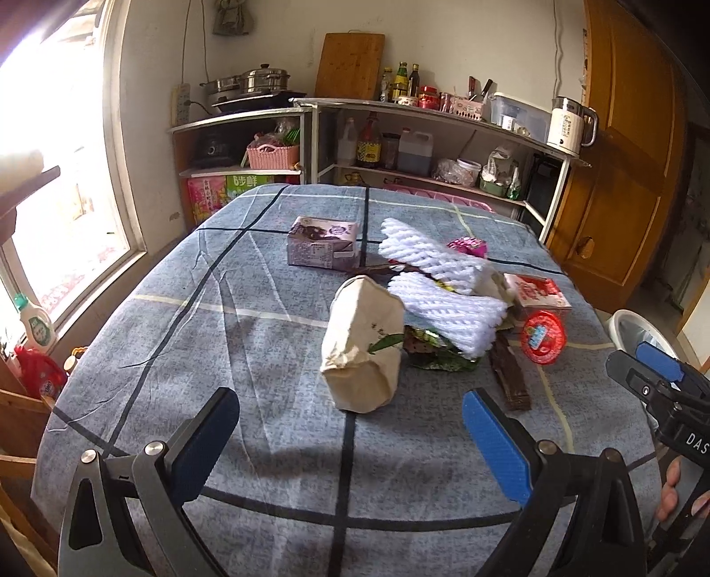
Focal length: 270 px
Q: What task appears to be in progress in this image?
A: The grippers appear to be about to pick up or clear assorted items from the table.
Q: Distance of the point located at (543,337) relative to the beige paper bag located at (361,345) (cm)? Just the number.
A: 16.9
Q: what depth is the purple carton located at (321,241) at
I need it in cm. Just the number.
A: 27.1
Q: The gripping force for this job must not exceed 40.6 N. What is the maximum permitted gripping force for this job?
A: 40.6 N
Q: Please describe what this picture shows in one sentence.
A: A gripper with dark jaws faces a cloth-covered table holding a crumpled beige object, white netted pieces, a small purple box and assorted wrappers, with shelves of kitchen items behind it.
Q: How far away does the blue checked cloth located at (221,337) sit from the point where this was shot (cm)? Just the number.
A: 20.7
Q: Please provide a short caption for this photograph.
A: Grippers before a cluttered, cloth-covered table
